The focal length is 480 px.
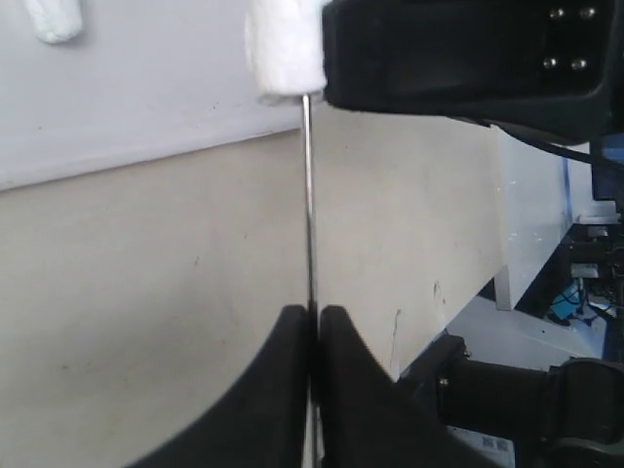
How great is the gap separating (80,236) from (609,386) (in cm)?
43.8

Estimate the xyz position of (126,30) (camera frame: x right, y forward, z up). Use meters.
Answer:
(-0.084, 0.221, 0.083)

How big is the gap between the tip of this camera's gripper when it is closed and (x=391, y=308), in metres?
0.337

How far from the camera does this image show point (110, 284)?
8.25 inches

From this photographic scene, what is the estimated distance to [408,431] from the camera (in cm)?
6.7

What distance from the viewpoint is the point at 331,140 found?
14.50 inches

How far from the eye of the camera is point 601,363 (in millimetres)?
439

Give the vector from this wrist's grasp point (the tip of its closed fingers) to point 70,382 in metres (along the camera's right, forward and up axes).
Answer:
(-0.097, 0.074, -0.036)

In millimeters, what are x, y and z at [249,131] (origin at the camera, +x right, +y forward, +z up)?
(-37, 286, 49)

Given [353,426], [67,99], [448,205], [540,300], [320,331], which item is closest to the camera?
[353,426]

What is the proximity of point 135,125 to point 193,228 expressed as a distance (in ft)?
0.195

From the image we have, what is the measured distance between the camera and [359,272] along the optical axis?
39.6 centimetres

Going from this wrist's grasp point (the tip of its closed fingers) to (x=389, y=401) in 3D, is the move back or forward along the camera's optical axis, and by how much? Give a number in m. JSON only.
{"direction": "back", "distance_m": 0.044}

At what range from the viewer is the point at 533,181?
106.2 centimetres

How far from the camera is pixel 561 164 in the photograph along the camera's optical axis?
4.691 ft

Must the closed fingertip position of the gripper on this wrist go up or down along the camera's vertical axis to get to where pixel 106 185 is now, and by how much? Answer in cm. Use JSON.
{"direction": "up", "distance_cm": 4.4}

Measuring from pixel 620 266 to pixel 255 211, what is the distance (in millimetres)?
1342

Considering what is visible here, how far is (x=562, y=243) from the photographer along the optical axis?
4.554 feet

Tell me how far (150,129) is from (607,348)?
1.838 m

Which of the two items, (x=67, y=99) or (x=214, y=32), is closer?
(x=67, y=99)

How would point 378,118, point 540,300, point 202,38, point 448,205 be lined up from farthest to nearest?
point 540,300 → point 448,205 → point 378,118 → point 202,38

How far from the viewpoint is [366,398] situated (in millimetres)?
77

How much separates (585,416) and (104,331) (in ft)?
1.276

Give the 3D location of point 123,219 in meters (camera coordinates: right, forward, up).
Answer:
(-0.084, 0.216, -0.003)

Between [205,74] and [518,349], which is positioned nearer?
[205,74]

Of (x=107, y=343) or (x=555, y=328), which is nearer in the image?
(x=107, y=343)

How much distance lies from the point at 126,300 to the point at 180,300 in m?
0.031
